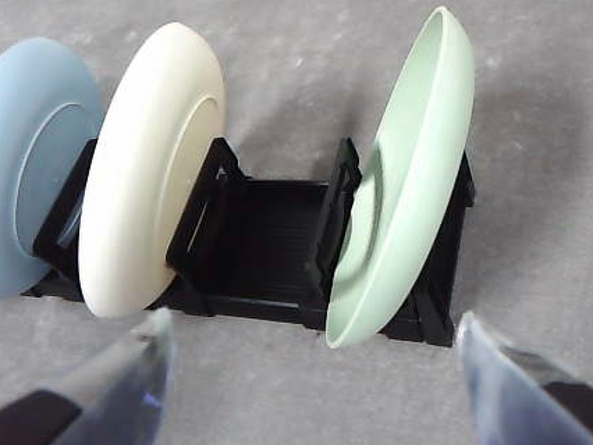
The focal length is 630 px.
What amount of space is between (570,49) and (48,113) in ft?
1.29

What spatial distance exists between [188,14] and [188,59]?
35.2 centimetres

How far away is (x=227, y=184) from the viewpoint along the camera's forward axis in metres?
0.49

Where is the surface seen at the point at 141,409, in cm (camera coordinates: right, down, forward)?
(-2.7, 3.3, 11.3)

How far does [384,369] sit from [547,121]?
217 millimetres

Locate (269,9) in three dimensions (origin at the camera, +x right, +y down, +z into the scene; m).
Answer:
(-0.028, -0.222, 0.650)

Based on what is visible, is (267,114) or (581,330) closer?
(581,330)

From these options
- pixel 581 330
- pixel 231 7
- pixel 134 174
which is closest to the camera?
pixel 134 174

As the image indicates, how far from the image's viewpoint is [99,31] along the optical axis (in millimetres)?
741

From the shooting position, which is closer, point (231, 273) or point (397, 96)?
point (397, 96)

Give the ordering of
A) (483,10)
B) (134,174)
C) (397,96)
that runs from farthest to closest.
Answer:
(483,10), (397,96), (134,174)

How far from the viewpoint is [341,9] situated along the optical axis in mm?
609

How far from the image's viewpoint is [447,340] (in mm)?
385

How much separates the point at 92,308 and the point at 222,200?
0.14 meters

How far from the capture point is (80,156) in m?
0.49

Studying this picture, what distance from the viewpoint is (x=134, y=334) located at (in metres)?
0.12

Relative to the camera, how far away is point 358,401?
1.296 feet

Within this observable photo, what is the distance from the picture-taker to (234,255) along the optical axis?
0.49m

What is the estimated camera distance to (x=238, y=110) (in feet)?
1.91

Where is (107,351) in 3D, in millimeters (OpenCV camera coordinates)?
(-33, 22, 111)

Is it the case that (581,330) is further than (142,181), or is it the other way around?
(581,330)

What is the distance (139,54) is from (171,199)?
89 mm

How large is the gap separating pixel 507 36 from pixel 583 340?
26.7cm
